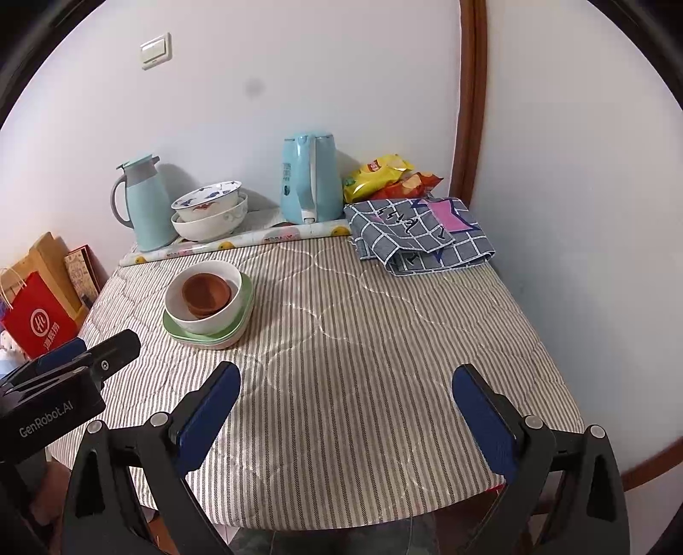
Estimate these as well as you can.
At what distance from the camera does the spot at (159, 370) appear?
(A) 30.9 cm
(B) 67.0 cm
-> (A) 30.9 cm
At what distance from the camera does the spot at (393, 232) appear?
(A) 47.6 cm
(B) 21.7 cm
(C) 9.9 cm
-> (A) 47.6 cm
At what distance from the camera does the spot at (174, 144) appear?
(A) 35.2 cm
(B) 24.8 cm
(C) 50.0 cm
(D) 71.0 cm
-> (C) 50.0 cm
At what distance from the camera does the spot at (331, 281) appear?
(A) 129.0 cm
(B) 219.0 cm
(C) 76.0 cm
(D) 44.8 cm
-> (D) 44.8 cm
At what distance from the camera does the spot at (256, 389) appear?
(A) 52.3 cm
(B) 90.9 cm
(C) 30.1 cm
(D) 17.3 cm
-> (C) 30.1 cm
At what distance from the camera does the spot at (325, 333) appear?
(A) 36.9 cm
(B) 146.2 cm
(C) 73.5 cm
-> (A) 36.9 cm
